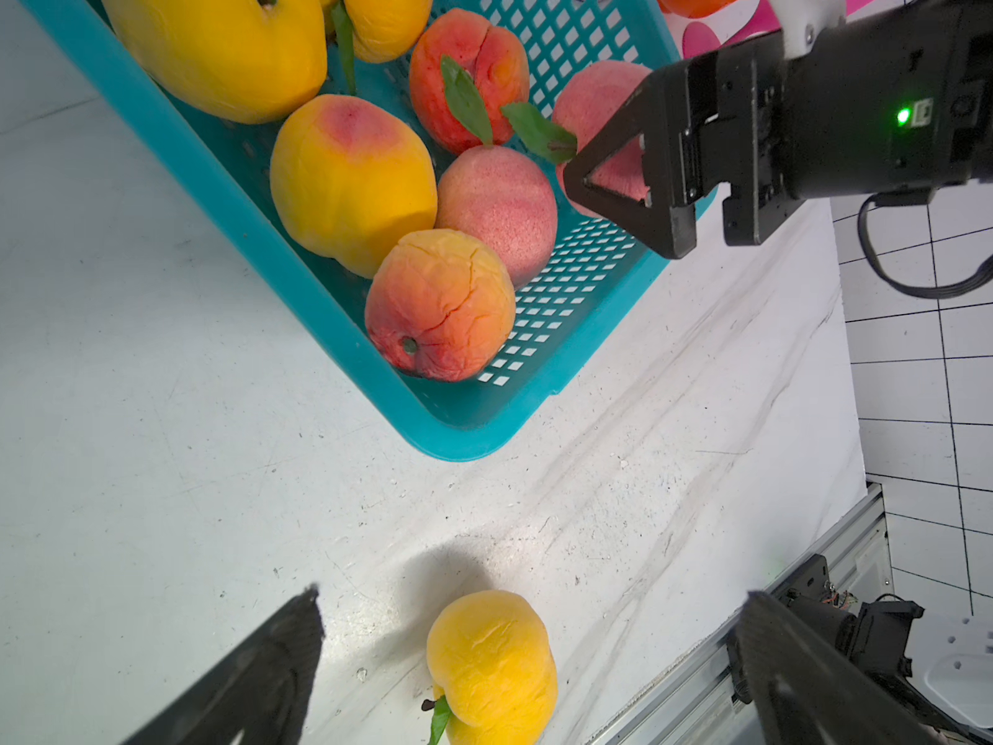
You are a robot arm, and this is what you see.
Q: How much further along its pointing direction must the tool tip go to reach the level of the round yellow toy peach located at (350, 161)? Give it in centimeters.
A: 14.0 centimeters in the pointing direction.
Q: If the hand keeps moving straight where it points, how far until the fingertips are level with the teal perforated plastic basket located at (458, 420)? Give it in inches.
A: Looks like 3.6 inches.
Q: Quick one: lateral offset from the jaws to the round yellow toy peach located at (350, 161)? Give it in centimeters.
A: 7.3 centimeters left to line up with the round yellow toy peach located at (350, 161).
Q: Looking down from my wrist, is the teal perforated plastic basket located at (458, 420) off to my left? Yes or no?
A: Yes.
